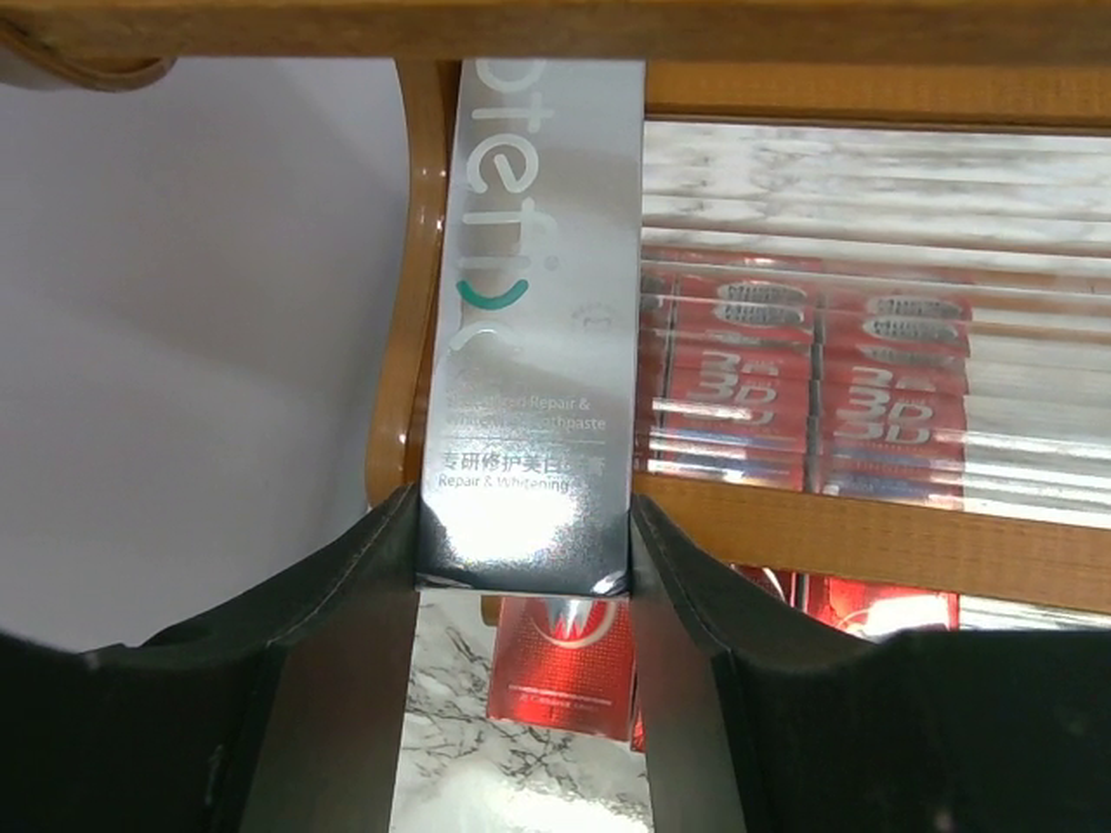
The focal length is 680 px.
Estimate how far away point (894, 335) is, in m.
0.269
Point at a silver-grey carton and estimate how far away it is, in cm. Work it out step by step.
Position in the image: (539, 297)
Opposite edges: (438, 321), (636, 330)
Size in the image = √((636 − 438)² + (330 − 321)²) = 198 px
Real size ≈ 4.2 cm
Distance = focal length × real size / size in the image = 680 × 4.2 / 198 = 14.4 cm
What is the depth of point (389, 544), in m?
0.112
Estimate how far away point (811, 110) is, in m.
0.190
